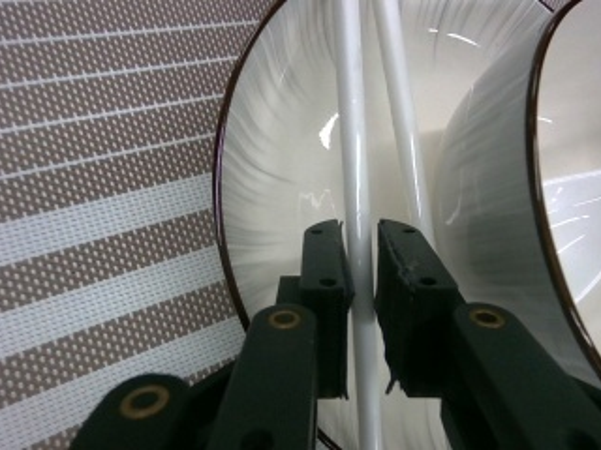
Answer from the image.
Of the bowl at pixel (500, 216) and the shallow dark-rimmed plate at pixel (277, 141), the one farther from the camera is the shallow dark-rimmed plate.
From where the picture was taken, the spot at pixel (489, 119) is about ninety millimetres away.
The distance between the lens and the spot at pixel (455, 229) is ninety-seven millimetres.
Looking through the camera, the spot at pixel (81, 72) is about one hundred twenty-six millimetres away.
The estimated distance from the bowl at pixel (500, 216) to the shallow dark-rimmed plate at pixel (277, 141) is seventy-two millimetres.
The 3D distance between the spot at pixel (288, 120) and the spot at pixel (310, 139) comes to eleven millimetres.
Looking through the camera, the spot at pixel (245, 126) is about one hundred fifteen millimetres away.
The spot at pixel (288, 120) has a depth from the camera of one hundred thirty-two millimetres.
